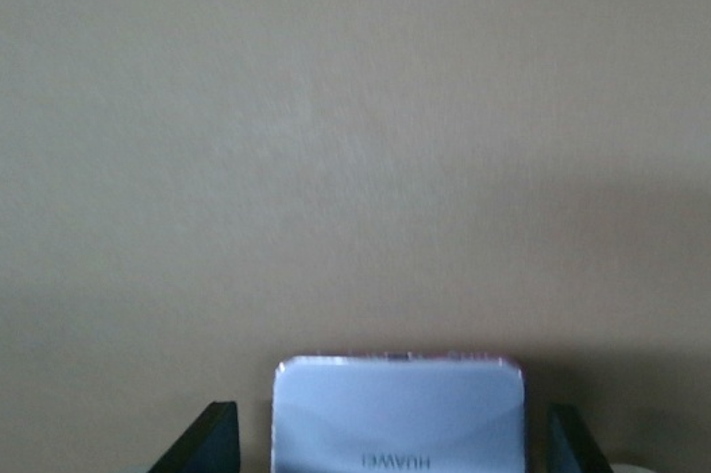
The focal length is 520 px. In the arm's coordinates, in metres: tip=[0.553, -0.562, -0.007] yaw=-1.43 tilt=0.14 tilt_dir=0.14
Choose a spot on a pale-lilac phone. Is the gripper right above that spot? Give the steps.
Pale-lilac phone: pixel (395, 453)
Spot straight below the gripper: (393, 414)
Error right in the picture ≈ 0.001 m
Error up in the picture ≈ -0.005 m
Picture right, in the arm's axes = (cos(yaw), sin(yaw)) = (cos(-1.43), sin(-1.43)) = (0.140, -0.990)
Picture up, in the arm's axes = (-sin(yaw), cos(yaw)) = (0.990, 0.140)
Move = error right × picture right + error up × picture up = 0.001 × (0.140, -0.990) + (-0.005) × (0.990, 0.140) = (-0.005, -0.002) m
Target = tip + move = (0.553, -0.562) + (-0.005, -0.002) = (0.548, -0.564) m
Length of the move = √((-0.005)² + (-0.002)²) = 0.005 m
Lined up (within 0.02 m)? 0.005 < 0.02, so yes
